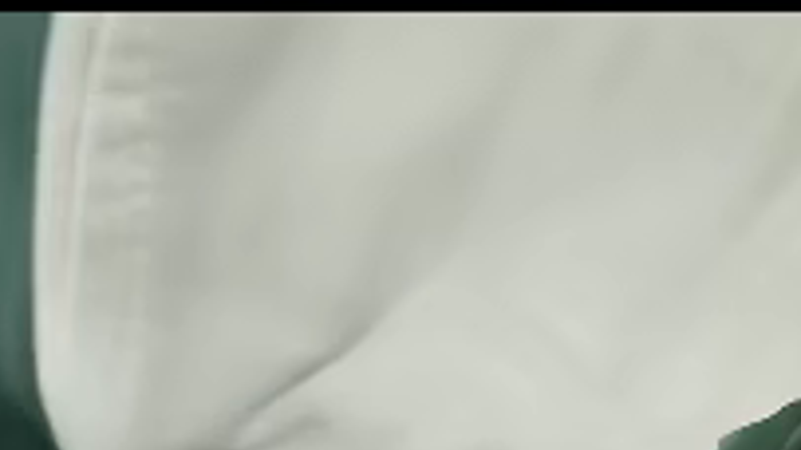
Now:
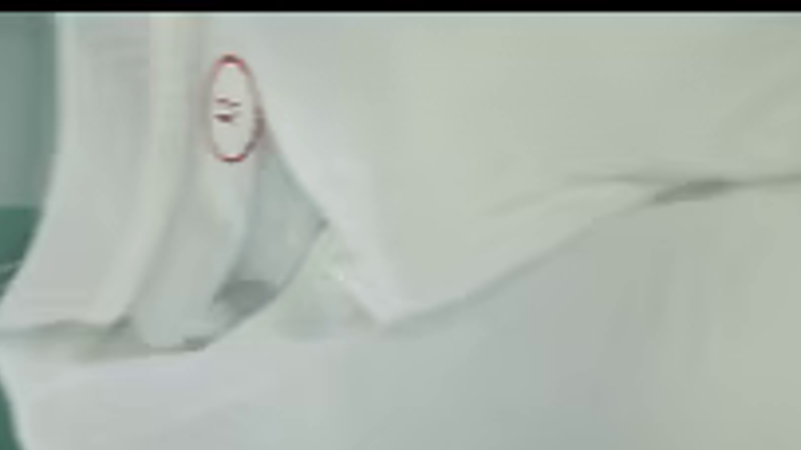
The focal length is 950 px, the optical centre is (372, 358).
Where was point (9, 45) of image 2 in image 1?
out of view
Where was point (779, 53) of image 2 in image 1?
out of view
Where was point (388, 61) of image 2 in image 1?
out of view
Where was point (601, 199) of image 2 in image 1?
out of view
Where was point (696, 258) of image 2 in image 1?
out of view
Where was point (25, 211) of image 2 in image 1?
out of view
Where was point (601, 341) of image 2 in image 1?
[739, 137]
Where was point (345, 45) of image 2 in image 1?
out of view
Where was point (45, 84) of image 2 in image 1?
out of view
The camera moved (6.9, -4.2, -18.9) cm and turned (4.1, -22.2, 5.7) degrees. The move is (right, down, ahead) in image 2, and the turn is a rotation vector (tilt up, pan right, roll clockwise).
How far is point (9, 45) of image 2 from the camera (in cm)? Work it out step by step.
Same point in image 1: out of view, so can't triangulate
Depth by eye ≈ 20.8 cm
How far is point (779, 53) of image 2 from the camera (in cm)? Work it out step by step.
Same point in image 1: out of view, so can't triangulate
Depth by eye ≈ 32.2 cm
